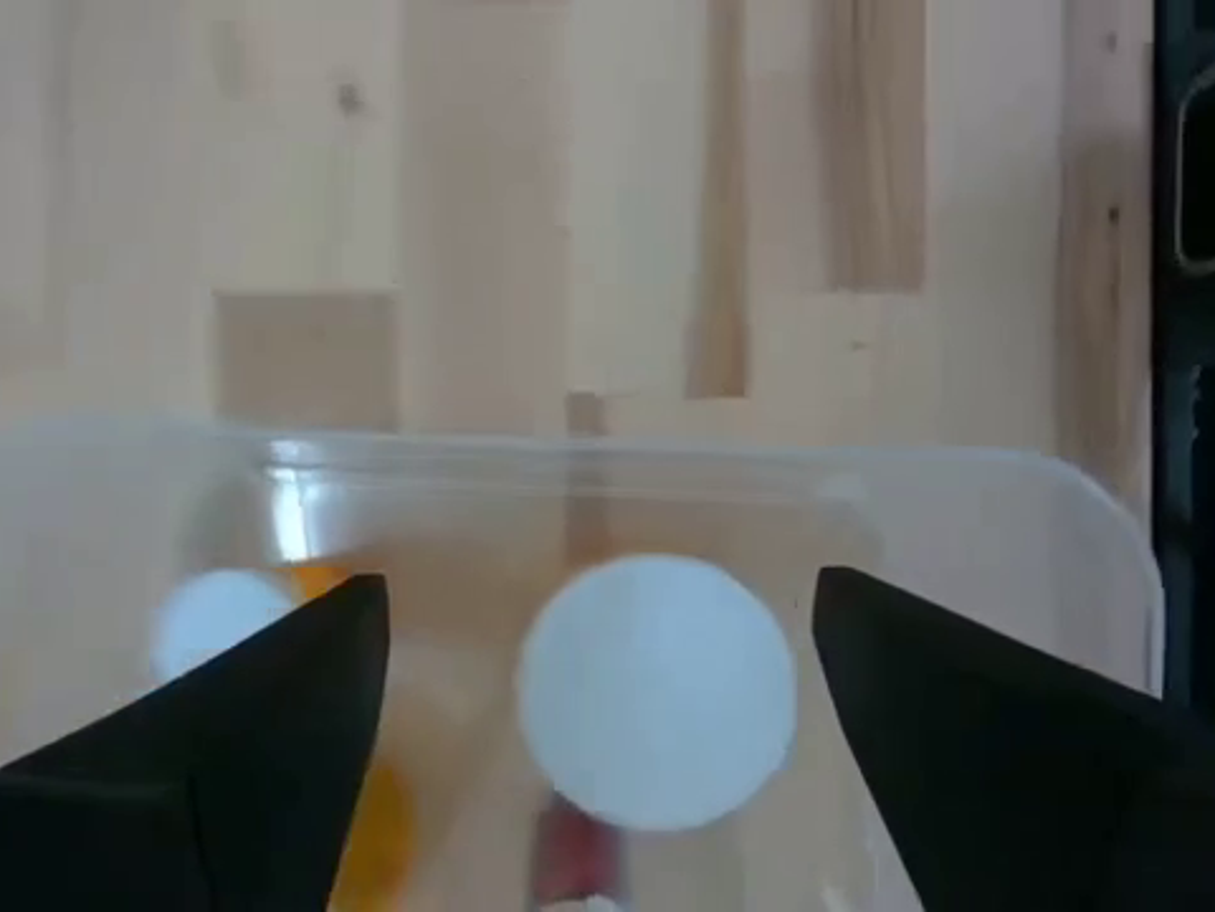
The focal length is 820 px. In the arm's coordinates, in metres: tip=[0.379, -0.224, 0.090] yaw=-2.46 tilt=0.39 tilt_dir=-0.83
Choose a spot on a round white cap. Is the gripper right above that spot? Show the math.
Round white cap: pixel (659, 690)
Going straight down, the gripper lands at: (589, 592)
Error right in the picture: about 0.010 m
Error up in the picture: about -0.016 m
Picture right, in the arm's axes = (cos(yaw), sin(yaw)) = (cos(-2.46), sin(-2.46)) = (-0.777, -0.630)
Picture up, in the arm's axes = (-sin(yaw), cos(yaw)) = (0.630, -0.777)
Move = error right * picture right + error up * picture up = 0.010 * (-0.777, -0.630) + (-0.016) * (0.630, -0.777) = (-0.018, 0.006) m
New position = tip + move = (0.379, -0.224) + (-0.018, 0.006) = (0.361, -0.218) m
Length of the move = sqrt((-0.018)^2 + 0.006^2) = 0.019 m
Lined up (within 0.02 m)? 0.019 < 0.02, so yes
